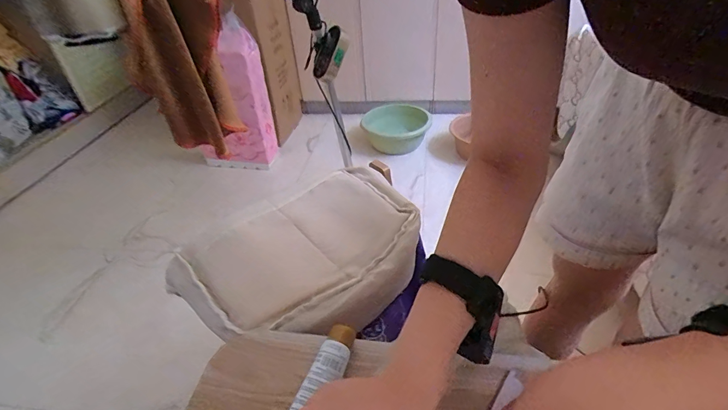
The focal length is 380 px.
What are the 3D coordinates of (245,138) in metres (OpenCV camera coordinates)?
(-0.632, -0.353, 2.017)

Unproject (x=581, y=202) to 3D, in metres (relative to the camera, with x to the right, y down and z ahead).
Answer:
(0.300, -0.003, 0.524)

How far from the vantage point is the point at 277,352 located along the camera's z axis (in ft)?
1.292

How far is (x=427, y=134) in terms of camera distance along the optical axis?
192.3cm

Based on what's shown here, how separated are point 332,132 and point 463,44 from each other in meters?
0.888

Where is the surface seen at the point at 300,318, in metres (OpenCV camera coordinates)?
(-0.079, 0.140, 0.469)

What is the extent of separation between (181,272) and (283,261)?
0.498 ft

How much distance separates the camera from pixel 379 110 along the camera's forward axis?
7.019ft

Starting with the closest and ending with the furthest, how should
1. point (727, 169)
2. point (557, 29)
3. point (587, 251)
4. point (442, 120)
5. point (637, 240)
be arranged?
point (557, 29), point (727, 169), point (637, 240), point (587, 251), point (442, 120)

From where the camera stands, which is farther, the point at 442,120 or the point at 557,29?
the point at 442,120

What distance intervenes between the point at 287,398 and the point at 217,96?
2.830ft

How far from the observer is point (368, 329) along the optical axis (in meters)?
0.554

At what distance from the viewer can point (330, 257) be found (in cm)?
55.1

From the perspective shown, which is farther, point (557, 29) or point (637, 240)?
point (637, 240)

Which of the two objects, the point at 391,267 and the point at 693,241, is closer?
the point at 693,241

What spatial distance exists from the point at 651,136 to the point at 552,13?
203 millimetres

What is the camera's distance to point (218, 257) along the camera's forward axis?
1.740 feet

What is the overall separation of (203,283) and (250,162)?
165.4cm

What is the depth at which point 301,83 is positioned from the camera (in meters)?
2.292

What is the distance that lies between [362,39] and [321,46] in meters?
0.934

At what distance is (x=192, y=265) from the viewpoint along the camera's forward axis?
51.8cm

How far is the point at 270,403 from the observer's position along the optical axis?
354 mm

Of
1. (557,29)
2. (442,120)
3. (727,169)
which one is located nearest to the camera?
(557,29)
